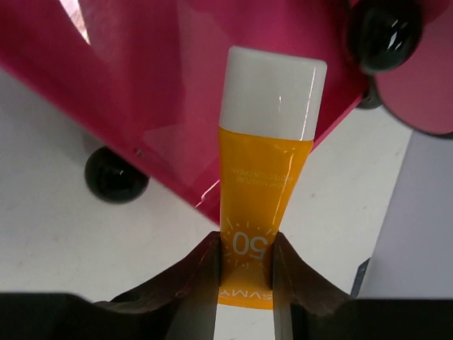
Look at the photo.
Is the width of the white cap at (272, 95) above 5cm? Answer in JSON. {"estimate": false}
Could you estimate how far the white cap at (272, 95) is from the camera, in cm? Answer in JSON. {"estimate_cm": 10.5}
